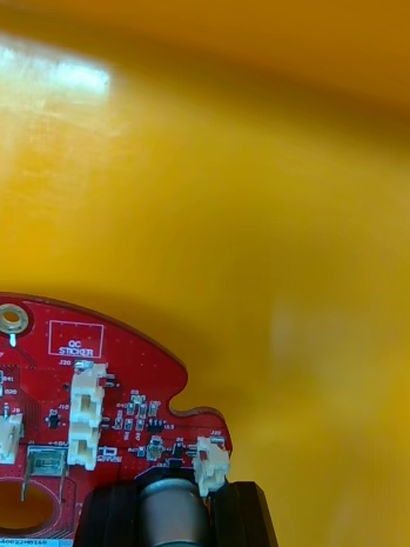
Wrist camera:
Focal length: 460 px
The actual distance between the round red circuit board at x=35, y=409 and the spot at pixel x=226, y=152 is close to 6.7 centimeters.
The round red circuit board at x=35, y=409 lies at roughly 9.3 centimeters from the camera.
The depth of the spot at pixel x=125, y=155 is 9.5 centimeters.
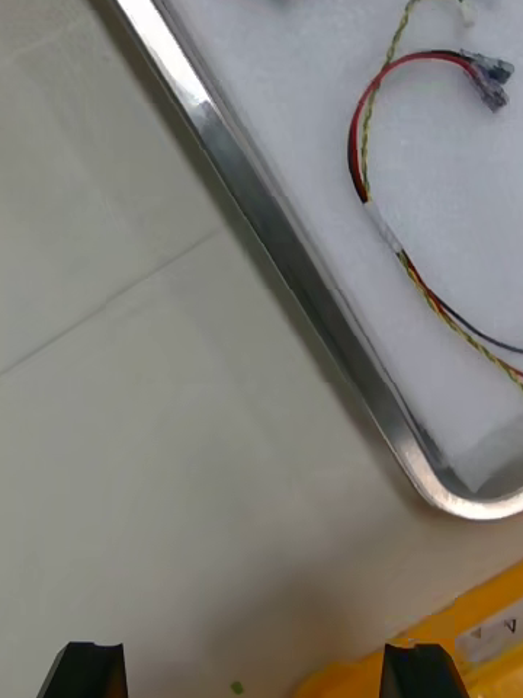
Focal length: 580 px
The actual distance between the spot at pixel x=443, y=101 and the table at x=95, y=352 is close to 17.4 centimeters.
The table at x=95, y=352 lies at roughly 23.6 centimeters from the camera.
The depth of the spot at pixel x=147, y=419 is 24.3 centimeters.
